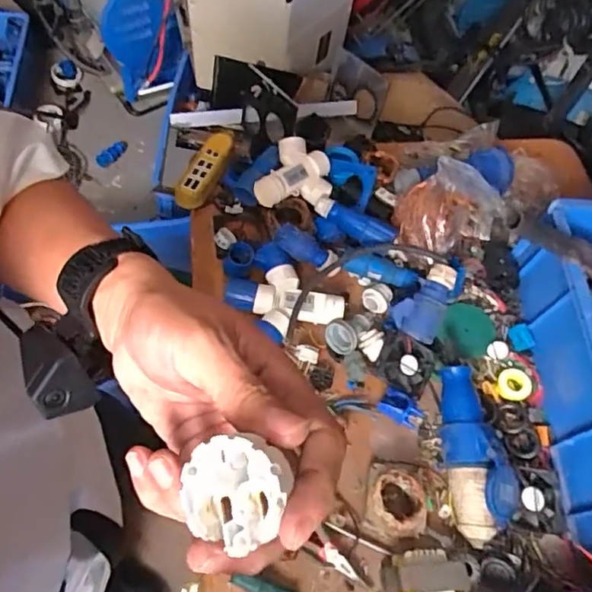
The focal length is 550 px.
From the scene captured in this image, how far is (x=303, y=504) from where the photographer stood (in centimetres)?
18.6

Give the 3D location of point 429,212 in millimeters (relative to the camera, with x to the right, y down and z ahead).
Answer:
(211, -135, 894)

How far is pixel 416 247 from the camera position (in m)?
0.901

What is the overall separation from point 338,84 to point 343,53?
0.182 m

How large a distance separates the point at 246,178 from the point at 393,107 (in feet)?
2.471

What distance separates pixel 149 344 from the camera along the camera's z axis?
0.228 meters

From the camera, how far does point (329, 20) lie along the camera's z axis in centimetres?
149.5

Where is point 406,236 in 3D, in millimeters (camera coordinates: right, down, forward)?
(178, -99, 910)

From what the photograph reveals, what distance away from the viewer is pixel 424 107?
1.529m

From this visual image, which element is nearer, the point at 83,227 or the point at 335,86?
the point at 83,227

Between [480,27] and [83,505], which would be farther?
[480,27]

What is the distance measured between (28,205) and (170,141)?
116.5cm

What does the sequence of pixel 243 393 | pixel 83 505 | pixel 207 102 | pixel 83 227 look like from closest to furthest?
1. pixel 243 393
2. pixel 83 227
3. pixel 83 505
4. pixel 207 102

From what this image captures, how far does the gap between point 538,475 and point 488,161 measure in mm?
545

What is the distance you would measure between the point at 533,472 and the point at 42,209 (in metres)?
0.756

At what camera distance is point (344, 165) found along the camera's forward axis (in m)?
1.015

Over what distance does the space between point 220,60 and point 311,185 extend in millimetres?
764

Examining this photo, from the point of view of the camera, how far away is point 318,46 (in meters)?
1.557

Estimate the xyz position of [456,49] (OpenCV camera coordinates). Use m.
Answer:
(0.616, -0.952, 2.111)

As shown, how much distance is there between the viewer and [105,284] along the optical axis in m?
0.280

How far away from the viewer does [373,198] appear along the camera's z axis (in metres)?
1.017

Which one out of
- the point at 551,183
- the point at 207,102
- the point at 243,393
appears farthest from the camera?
the point at 207,102

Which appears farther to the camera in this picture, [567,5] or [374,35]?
[374,35]
